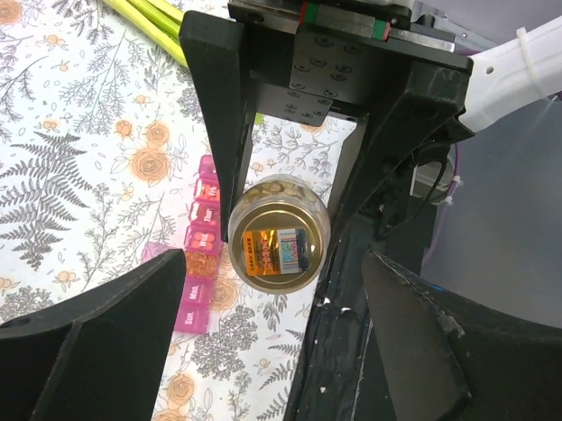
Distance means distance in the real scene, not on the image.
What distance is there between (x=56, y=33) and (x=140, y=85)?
0.395ft

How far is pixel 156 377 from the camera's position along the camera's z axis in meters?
0.116

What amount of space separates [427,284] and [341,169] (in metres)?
0.098

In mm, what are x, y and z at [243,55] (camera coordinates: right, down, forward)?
(-14, -56, 127)

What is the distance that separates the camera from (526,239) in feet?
1.696

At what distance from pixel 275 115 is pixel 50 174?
0.314 metres

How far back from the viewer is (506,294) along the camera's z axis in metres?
0.484

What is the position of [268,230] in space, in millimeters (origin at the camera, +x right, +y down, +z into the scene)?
(-5, 8, 140)

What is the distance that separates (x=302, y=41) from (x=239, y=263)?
86mm

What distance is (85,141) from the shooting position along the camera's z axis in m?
0.408

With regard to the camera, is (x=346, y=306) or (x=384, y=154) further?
(x=346, y=306)

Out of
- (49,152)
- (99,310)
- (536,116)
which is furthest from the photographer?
(536,116)

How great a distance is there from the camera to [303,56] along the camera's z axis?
0.133 metres

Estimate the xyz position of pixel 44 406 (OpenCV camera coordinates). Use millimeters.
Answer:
(-44, 36, 63)

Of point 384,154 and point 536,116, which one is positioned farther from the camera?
point 536,116

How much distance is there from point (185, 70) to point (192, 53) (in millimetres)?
378

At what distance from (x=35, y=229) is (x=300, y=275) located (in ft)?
1.162

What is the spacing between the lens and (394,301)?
110mm

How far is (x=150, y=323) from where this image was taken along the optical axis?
109mm

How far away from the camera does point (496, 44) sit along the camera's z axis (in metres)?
0.614

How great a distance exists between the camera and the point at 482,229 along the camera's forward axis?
0.504 metres

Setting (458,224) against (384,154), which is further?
(458,224)

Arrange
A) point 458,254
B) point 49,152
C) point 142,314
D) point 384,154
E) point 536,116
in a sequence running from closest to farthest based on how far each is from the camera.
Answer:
1. point 142,314
2. point 384,154
3. point 49,152
4. point 458,254
5. point 536,116
